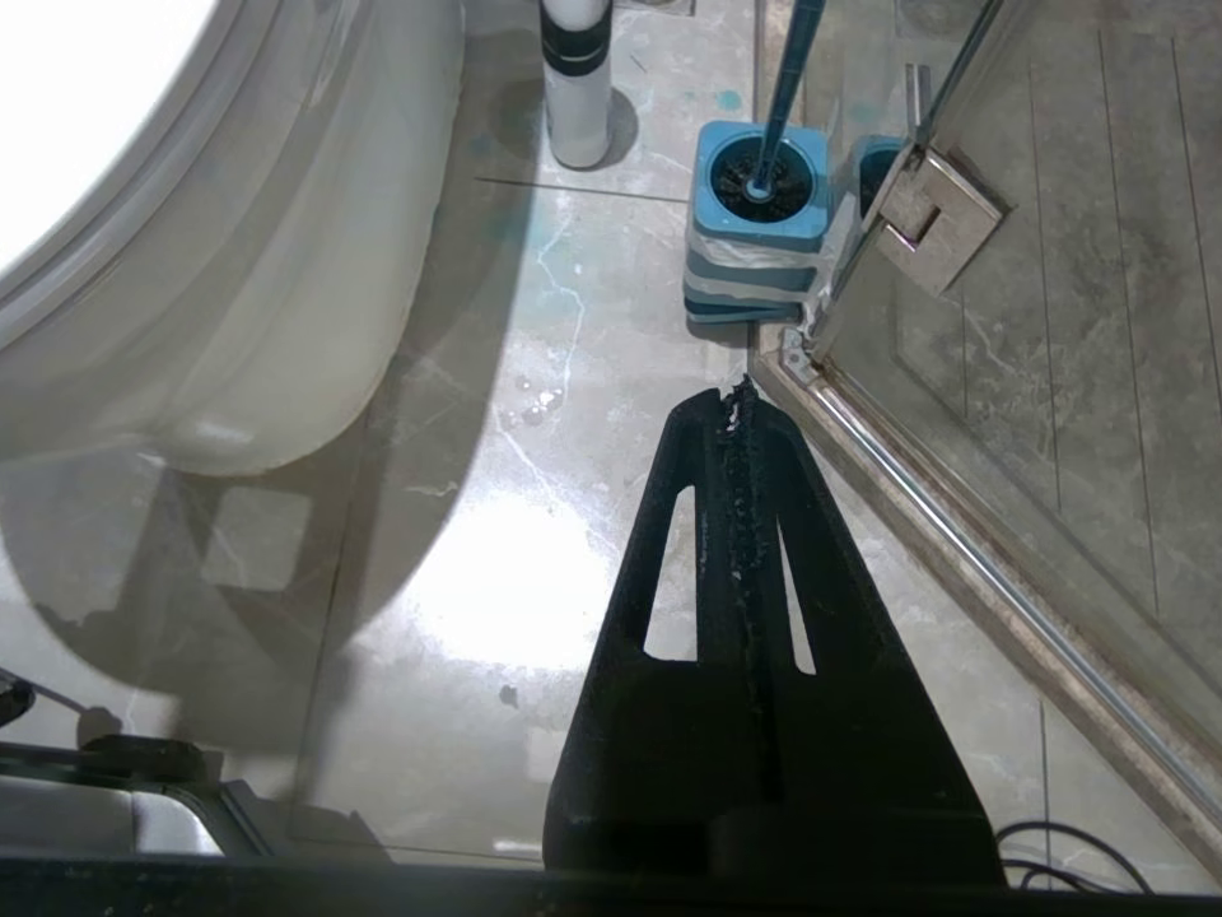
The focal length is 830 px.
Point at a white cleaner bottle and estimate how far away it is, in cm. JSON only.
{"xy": [589, 142], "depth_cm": 77.4}
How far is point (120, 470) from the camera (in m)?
0.688
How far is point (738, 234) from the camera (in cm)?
60.0
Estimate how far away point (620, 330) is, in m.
0.754
